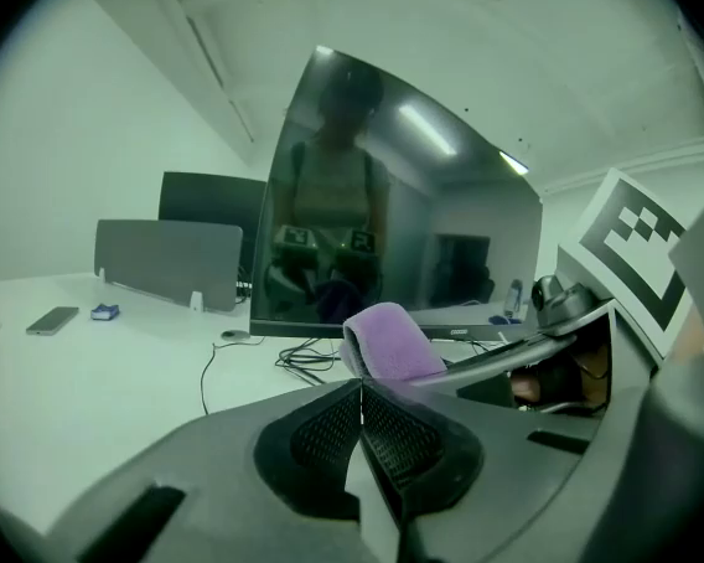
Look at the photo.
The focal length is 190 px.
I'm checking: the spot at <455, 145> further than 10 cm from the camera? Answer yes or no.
Yes.
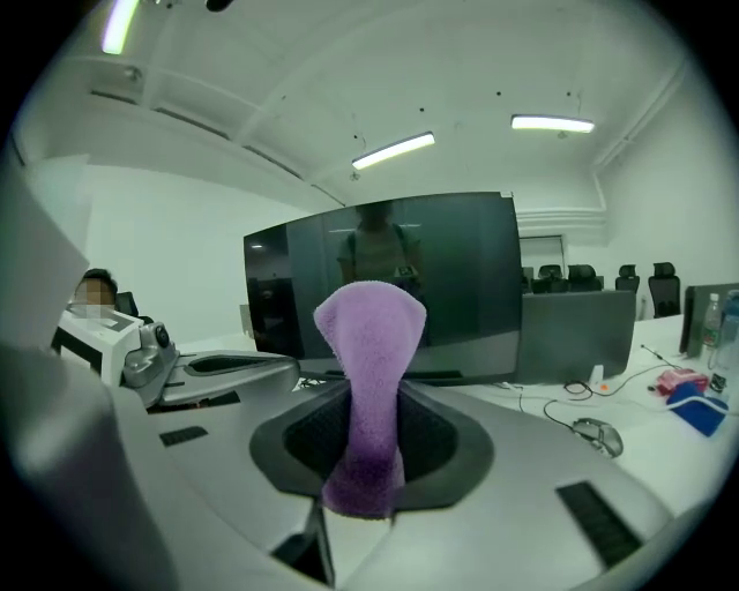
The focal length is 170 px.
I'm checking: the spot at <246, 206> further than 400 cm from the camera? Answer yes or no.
No.
